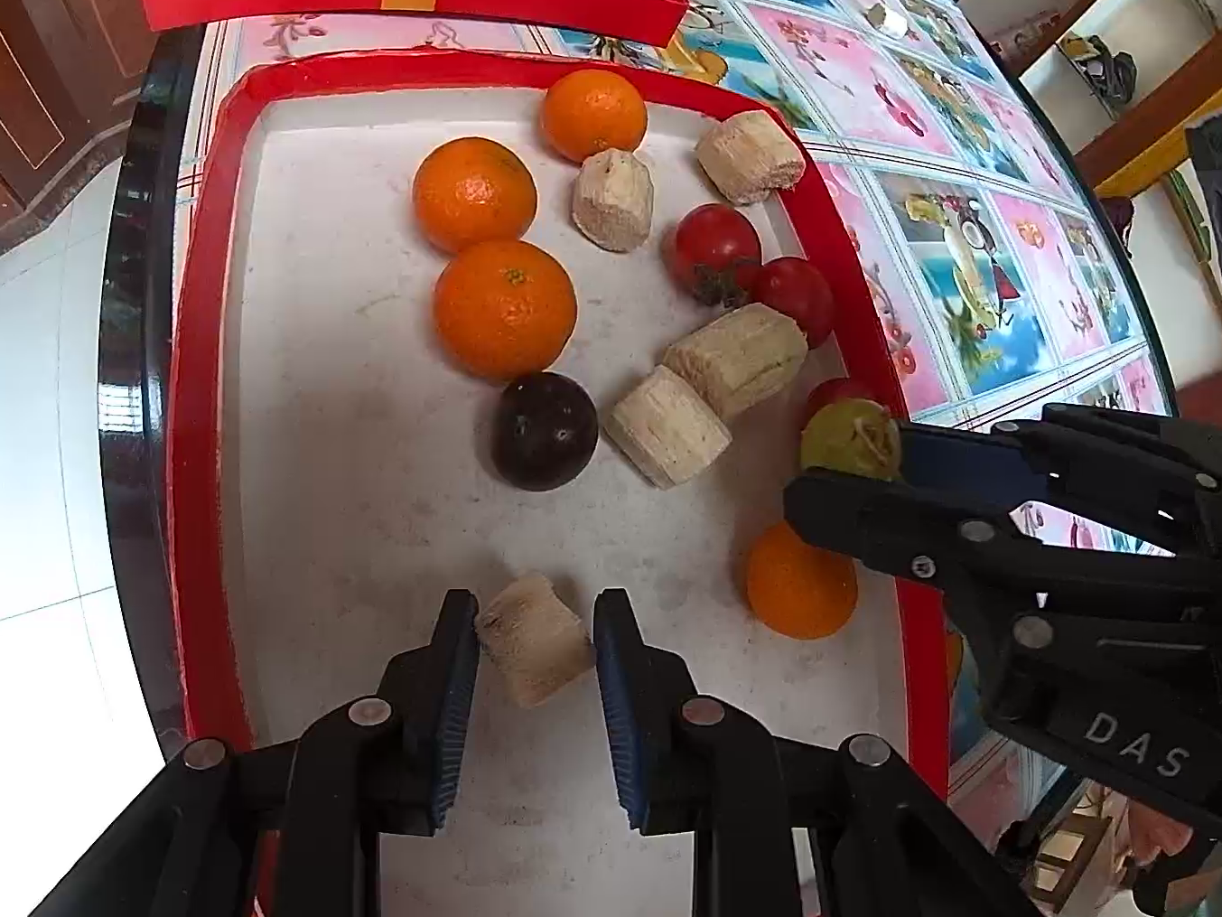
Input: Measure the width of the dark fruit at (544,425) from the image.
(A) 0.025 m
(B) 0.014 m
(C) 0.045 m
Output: (A)
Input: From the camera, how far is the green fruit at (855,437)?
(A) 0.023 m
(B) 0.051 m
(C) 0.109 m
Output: (C)
